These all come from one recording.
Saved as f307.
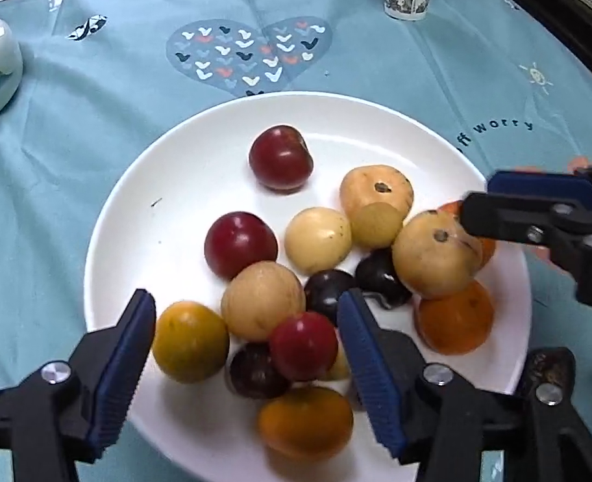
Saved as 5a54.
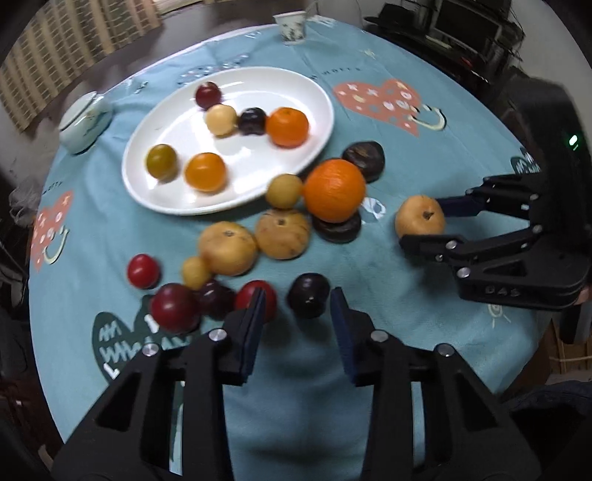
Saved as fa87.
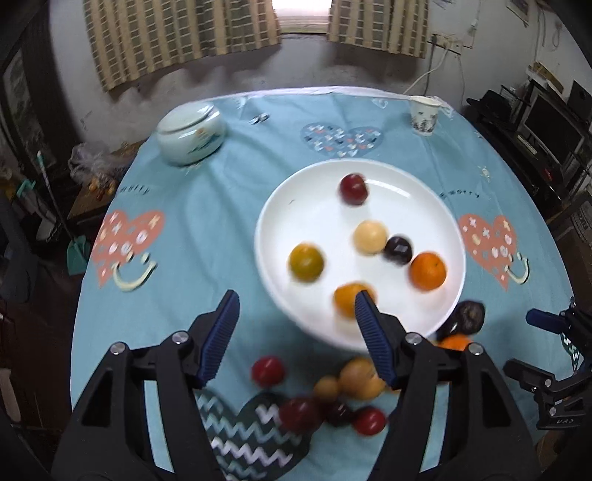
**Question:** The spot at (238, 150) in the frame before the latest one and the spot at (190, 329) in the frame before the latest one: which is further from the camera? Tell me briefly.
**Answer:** The spot at (238, 150) in the frame before the latest one is more distant.

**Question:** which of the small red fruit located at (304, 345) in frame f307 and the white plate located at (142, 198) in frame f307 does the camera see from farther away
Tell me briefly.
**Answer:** The more distant is the white plate.

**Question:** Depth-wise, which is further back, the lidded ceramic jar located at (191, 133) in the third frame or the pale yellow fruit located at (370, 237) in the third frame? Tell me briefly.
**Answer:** Farther: the lidded ceramic jar

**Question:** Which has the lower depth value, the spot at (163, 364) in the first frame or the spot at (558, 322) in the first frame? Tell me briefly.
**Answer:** That's the spot at (163, 364) in the first frame.

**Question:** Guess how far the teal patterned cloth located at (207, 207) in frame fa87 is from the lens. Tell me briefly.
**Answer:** I'd estimate 30.6 cm.

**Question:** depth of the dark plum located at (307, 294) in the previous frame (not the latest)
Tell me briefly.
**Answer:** Roughly 14.9 cm.

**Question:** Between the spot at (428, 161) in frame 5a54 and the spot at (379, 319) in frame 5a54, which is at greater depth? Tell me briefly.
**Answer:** That's the spot at (428, 161) in frame 5a54.

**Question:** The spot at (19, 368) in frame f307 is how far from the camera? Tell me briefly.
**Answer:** The spot at (19, 368) in frame f307 sits about 18.0 cm away.

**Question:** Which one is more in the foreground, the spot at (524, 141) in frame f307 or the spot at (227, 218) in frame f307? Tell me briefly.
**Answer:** The spot at (227, 218) in frame f307, I think.

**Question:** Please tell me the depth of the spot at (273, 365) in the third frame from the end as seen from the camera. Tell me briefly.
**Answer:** 18.1 cm.

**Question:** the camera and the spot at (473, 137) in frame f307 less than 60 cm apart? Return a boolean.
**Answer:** true

